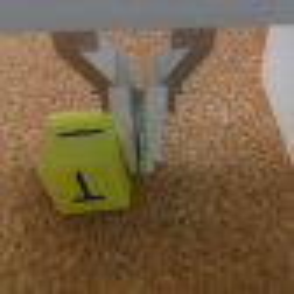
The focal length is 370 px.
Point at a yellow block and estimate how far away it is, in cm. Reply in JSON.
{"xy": [78, 162], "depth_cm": 14.7}
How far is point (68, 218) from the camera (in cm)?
17.4
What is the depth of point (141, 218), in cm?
17.5
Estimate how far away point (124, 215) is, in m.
0.176
